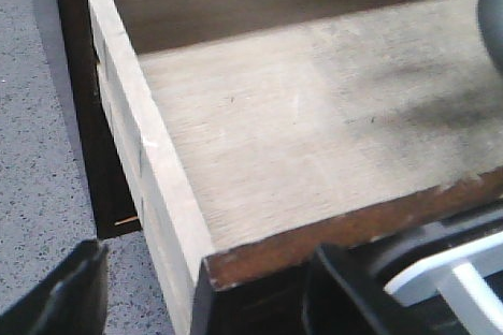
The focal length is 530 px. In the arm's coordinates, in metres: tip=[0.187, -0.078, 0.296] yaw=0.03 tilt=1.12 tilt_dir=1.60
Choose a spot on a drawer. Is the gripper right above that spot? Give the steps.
Drawer: pixel (297, 118)
Where the gripper would land: (207, 303)
Error right in the picture ≈ 0.045 m
Error up in the picture ≈ 0.127 m
Picture right, in the arm's axes = (cos(yaw), sin(yaw)) = (cos(0.03), sin(0.03)) = (1.000, 0.030)
Picture up, in the arm's axes = (-sin(yaw), cos(yaw)) = (-0.030, 1.000)
Move = error right × picture right + error up × picture up = 0.045 × (1.000, 0.030) + 0.127 × (-0.030, 1.000) = (0.041, 0.128) m
Target = tip + move = (0.187, -0.078) + (0.041, 0.128) = (0.228, 0.050) m
Distance to move = √(0.041² + 0.128²) = 0.134 m
Lined up (within 0.02 m)? 0.134 ≥ 0.02, so no
